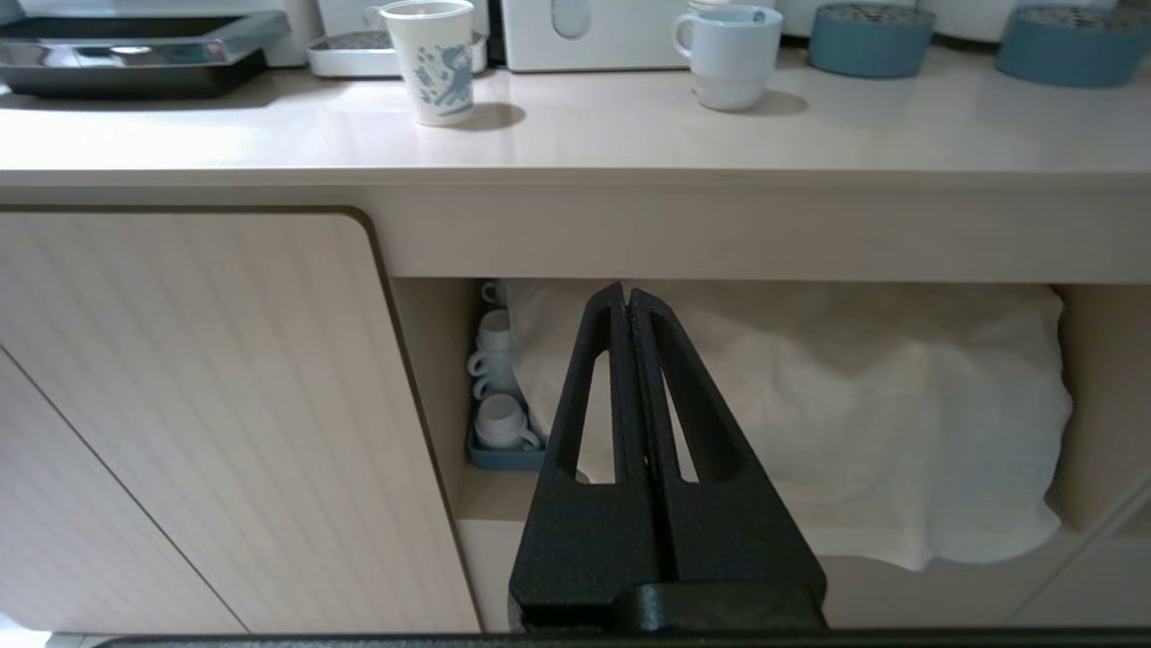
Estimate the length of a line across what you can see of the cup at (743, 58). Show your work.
Real size ≈ 7.8 cm
Edges: (688, 58), (776, 58)
Size in pixels = 776 - 688 = 88 px
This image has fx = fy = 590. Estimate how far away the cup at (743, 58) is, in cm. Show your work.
Distance = focal length · real size / size in pixels = 590 · 7.8 / 88 = 52.3 cm
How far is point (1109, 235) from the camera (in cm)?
47.0
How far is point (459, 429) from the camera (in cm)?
80.2
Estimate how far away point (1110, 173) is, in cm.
43.5
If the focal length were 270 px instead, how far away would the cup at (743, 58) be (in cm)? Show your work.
Distance = focal length · real size / size in pixels = 270 · 7.8 / 88 = 23.9 cm
